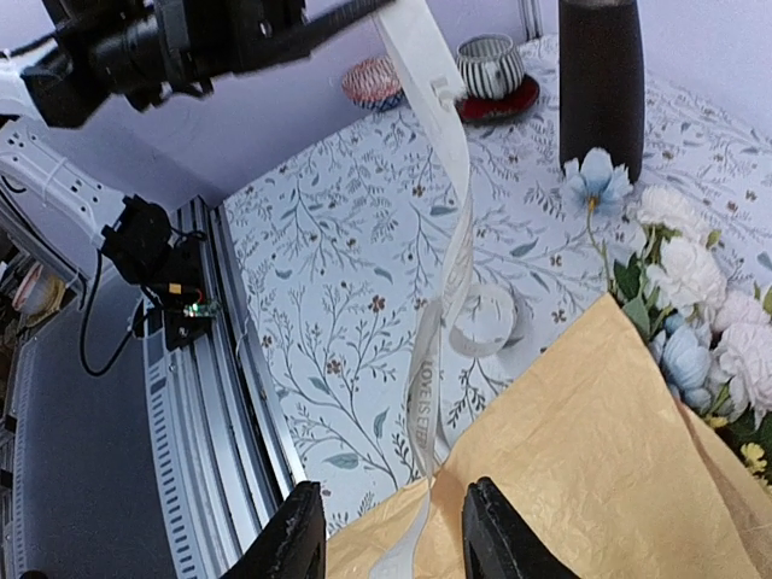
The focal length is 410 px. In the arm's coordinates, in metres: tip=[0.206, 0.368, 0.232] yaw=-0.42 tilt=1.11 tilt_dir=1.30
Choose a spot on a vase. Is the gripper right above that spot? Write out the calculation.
Vase: at (601, 47)
Spot straight below the gripper: (482, 528)
Error right in the image ≈ 0.180 m
Error up in the image ≈ 0.311 m
Image right, in the arm's axes = (cos(yaw), sin(yaw)) = (cos(-0.42), sin(-0.42)) = (0.913, -0.408)
Image up, in the arm's axes = (-sin(yaw), cos(yaw)) = (0.408, 0.913)
Move = error right × image right + error up × image up = 0.180 × (0.913, -0.408) + 0.311 × (0.408, 0.913) = (0.291, 0.211) m
Target = tip + move = (0.206, 0.368) + (0.291, 0.211) = (0.497, 0.579) m
Length of the move = √(0.291² + 0.211²) = 0.359 m
Lined up (within 0.02 m)? 0.359 ≥ 0.02, so no
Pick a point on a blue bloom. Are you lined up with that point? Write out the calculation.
Blue bloom: at (596, 186)
Spot straight below the gripper: (482, 528)
Error right in the image ≈ 0.141 m
Error up in the image ≈ 0.235 m
Image right, in the arm's axes = (cos(yaw), sin(yaw)) = (cos(-0.42), sin(-0.42)) = (0.913, -0.408)
Image up, in the arm's axes = (-sin(yaw), cos(yaw)) = (0.408, 0.913)
Move = error right × image right + error up × image up = 0.141 × (0.913, -0.408) + 0.235 × (0.408, 0.913) = (0.225, 0.157) m
Target = tip + move = (0.206, 0.368) + (0.225, 0.157) = (0.431, 0.525) m
Length of the move = √(0.225² + 0.157²) = 0.274 m
Lined up (within 0.02 m)? 0.274 ≥ 0.02, so no
